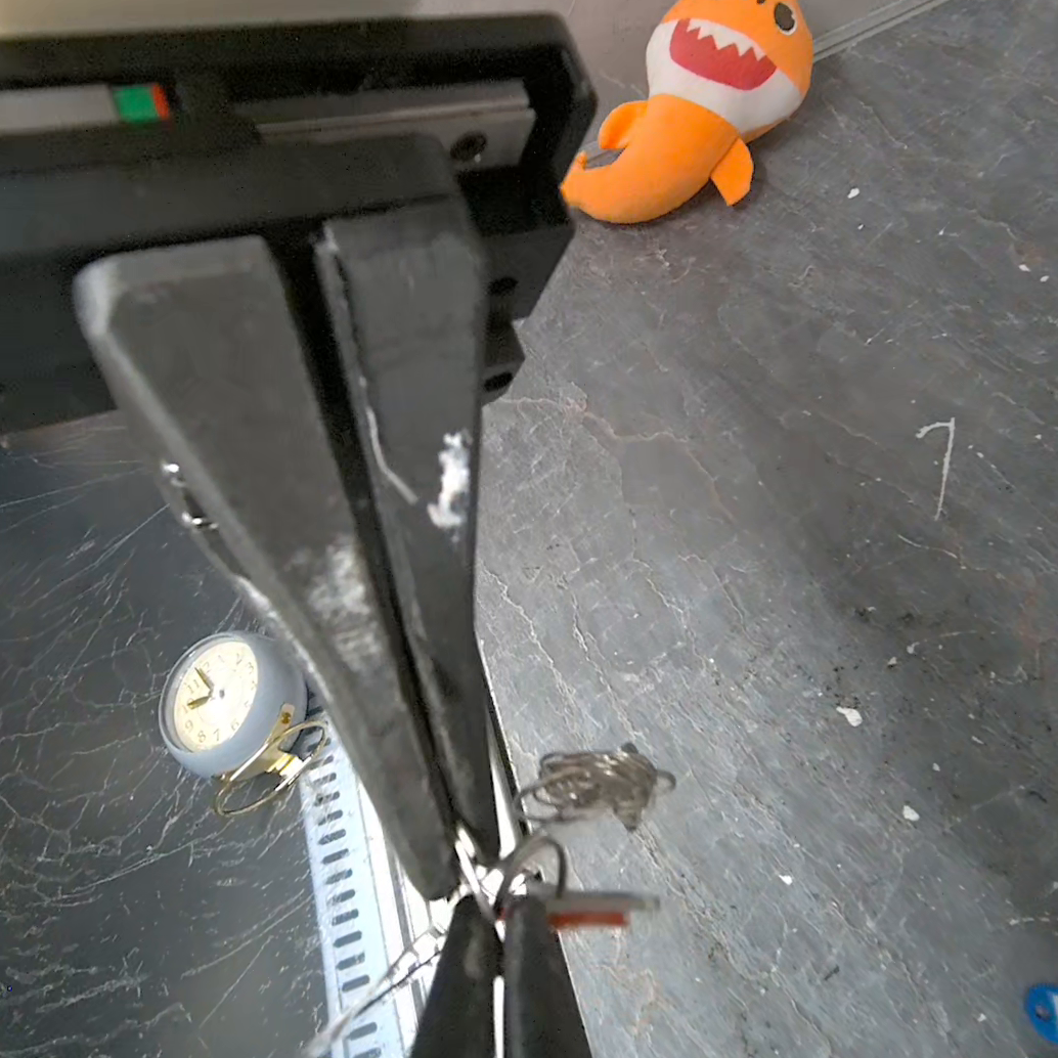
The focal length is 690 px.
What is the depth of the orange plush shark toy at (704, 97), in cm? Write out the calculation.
Physical size ~ 10.6 cm
Endpoints: (647, 62), (763, 133)
Size in pixels = sqrt((763 - 647)**2 + (133 - 62)**2) = 136 px
Depth = focal length * physical size / size in pixels = 690 * 10.6 / 136 = 53.8 cm
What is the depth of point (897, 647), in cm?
39.2
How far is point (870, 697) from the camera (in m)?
0.385
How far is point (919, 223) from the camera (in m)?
0.506
